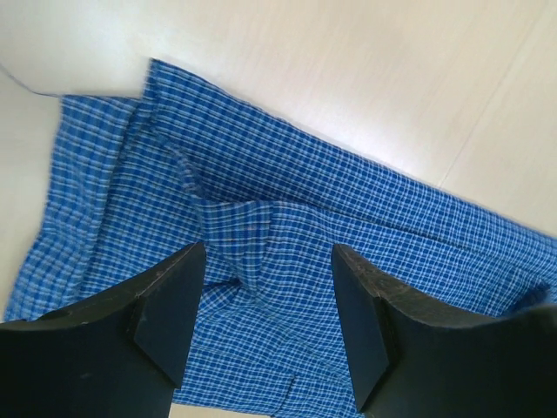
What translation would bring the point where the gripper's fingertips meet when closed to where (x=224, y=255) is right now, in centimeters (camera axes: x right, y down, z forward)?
(-3.0, 1.0, 6.7)

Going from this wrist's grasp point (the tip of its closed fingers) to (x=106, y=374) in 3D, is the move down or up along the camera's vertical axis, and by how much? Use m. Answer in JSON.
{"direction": "down", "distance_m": 0.021}

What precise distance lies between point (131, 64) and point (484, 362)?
22.5 centimetres

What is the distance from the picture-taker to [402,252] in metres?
0.281

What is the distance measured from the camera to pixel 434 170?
0.912 feet

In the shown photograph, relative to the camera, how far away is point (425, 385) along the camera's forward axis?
2.69 inches

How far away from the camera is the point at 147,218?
0.745 feet

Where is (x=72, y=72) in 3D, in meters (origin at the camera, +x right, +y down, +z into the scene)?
(-0.122, -0.083, 0.198)

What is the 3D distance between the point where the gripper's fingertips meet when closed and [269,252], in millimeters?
66

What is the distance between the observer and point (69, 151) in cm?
19.7

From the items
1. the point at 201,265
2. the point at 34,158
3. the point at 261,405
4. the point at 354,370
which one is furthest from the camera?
the point at 261,405

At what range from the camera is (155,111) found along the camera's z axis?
0.667ft

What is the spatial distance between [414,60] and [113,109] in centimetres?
20.7

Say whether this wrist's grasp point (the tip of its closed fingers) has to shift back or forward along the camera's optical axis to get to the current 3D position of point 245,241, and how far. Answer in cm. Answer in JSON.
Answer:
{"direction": "forward", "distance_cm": 6.1}

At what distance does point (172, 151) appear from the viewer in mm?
217

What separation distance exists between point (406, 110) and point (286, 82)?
0.312 ft

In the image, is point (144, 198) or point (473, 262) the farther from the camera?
point (473, 262)

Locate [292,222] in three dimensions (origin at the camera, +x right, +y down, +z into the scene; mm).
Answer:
(7, 5, 216)

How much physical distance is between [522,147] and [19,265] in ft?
1.311

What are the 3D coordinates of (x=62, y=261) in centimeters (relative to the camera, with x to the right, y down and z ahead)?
(-14.0, 3.0, 21.5)

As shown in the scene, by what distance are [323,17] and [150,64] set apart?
11.5 centimetres

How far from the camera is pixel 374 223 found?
26.9 centimetres

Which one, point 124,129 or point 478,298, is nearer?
point 124,129

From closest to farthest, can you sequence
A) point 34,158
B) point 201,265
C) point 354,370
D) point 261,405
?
point 354,370 < point 201,265 < point 34,158 < point 261,405

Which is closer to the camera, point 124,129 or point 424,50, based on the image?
point 124,129

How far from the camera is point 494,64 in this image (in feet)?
0.861

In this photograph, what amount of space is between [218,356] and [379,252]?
15.8 cm
